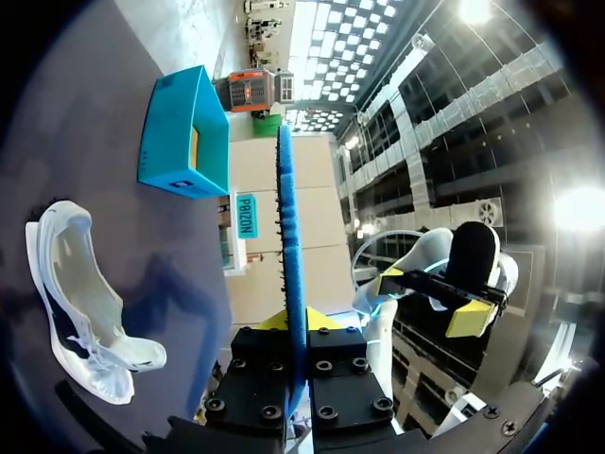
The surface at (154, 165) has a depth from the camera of 32.5 cm.
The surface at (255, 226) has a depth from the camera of 183.5 cm.
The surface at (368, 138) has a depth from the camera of 688.7 cm.
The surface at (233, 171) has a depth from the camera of 251.4 cm.
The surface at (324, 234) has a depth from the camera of 241.0 cm.
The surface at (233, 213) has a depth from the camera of 173.2 cm.
